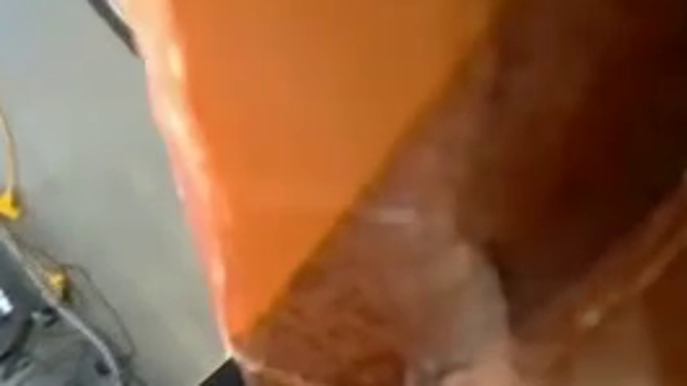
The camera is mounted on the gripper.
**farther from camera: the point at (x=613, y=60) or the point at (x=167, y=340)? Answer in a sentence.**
The point at (x=167, y=340) is more distant.

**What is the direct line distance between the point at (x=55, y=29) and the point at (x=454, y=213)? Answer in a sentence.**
The distance is about 2451 mm.

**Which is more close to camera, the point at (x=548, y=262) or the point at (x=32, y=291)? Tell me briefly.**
The point at (x=548, y=262).

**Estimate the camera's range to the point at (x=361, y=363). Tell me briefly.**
58 mm or so.

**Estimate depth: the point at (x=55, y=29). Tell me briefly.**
About 2321 mm.

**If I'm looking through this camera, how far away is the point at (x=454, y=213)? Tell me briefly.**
About 50 mm from the camera.

